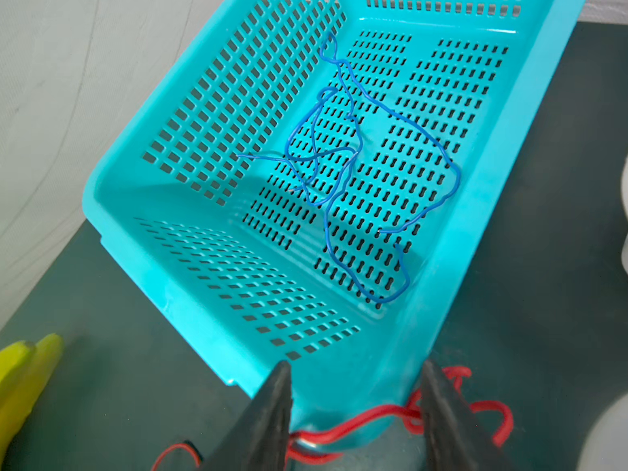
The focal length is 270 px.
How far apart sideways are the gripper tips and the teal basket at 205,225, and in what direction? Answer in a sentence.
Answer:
The lateral offset of the teal basket from the gripper fingertips is 132 mm left.
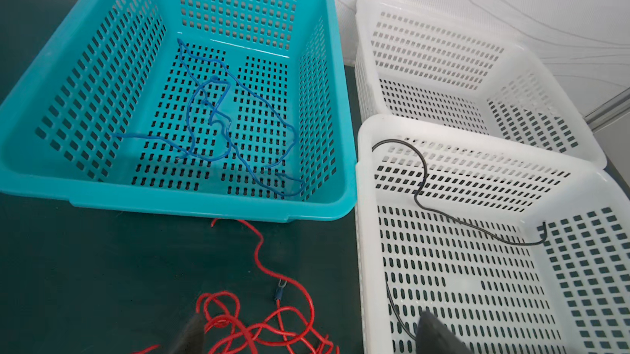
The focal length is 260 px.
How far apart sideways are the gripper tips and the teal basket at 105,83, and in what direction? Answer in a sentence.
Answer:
The lateral offset of the teal basket from the gripper fingertips is 203 mm left.
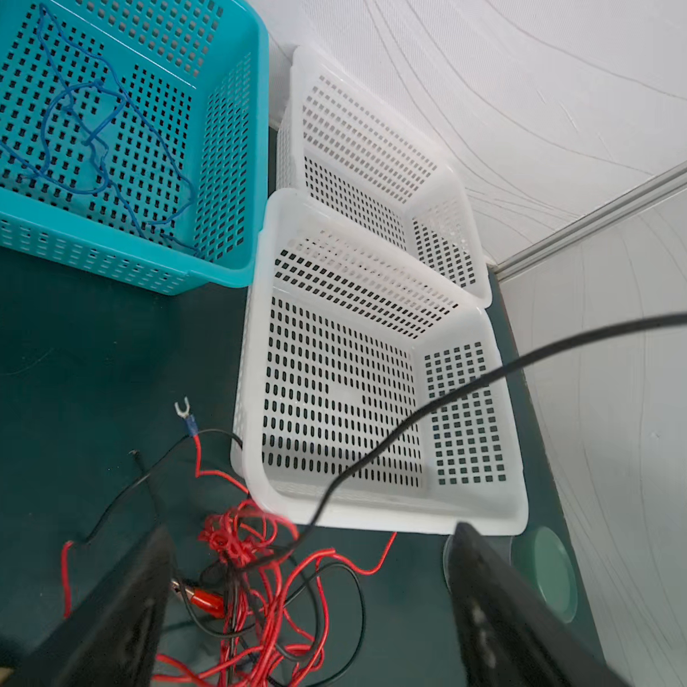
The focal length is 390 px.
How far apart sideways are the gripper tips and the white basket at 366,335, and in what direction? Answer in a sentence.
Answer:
The lateral offset of the white basket at 366,335 from the gripper fingertips is 83 mm right.
